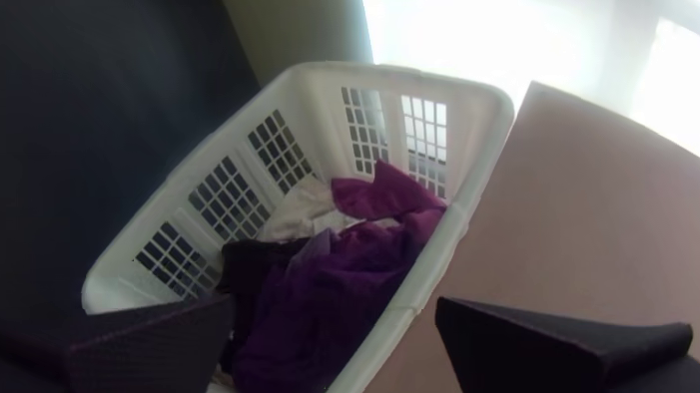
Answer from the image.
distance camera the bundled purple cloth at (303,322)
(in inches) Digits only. 14.0
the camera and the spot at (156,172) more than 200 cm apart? No
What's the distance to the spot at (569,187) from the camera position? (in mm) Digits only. 322
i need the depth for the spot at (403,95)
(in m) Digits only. 0.521
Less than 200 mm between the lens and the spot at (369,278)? No
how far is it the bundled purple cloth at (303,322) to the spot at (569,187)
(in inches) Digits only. 13.0
